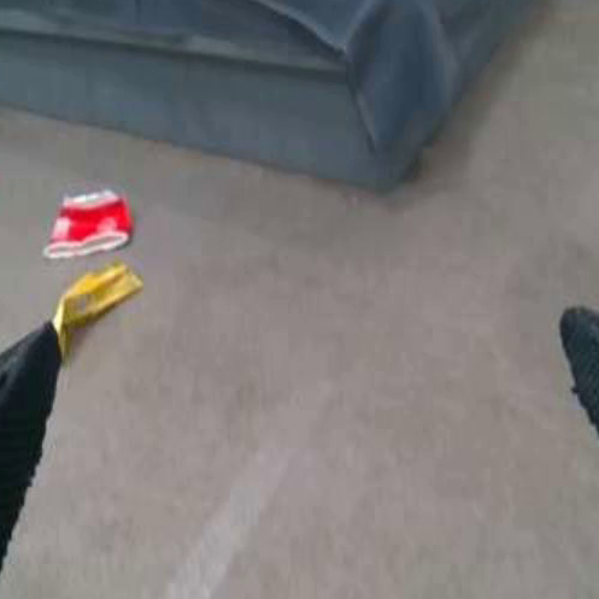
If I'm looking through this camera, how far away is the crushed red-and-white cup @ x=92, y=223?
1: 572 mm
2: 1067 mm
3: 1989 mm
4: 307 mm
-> 2
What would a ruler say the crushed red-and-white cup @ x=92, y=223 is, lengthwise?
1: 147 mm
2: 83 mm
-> 1
